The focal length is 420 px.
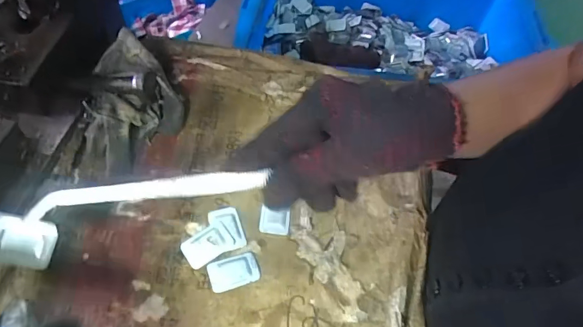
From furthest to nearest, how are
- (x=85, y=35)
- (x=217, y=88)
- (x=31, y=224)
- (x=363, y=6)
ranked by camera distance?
(x=363, y=6) → (x=85, y=35) → (x=217, y=88) → (x=31, y=224)

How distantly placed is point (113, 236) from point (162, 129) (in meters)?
0.116

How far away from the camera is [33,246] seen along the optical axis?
0.273 meters

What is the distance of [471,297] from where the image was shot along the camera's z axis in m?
0.254

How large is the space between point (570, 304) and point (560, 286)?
10 millimetres

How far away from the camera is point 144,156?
0.396 metres

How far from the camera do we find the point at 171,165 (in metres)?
0.399

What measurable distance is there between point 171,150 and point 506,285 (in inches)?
11.88

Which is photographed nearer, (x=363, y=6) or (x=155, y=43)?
(x=155, y=43)

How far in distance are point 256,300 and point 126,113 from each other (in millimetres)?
212

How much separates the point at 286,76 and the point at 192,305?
0.255 m

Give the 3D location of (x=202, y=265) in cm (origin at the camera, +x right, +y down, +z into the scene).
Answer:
(-7.4, 8.4, 34.9)

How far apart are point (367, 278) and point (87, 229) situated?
0.797 feet

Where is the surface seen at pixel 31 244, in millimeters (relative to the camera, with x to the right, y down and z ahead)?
(-169, 53, 273)

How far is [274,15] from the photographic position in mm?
799

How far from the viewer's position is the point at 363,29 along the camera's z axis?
825 millimetres

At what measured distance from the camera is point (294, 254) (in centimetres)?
36.9

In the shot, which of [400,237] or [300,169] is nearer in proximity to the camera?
[300,169]

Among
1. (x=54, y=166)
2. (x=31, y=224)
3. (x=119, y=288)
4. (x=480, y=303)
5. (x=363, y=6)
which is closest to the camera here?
(x=480, y=303)

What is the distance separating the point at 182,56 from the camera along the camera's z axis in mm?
475

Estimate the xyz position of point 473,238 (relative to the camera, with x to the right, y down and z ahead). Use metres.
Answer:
(0.119, 0.049, 0.277)

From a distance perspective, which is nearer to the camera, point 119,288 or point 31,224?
point 31,224

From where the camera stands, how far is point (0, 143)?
335 mm
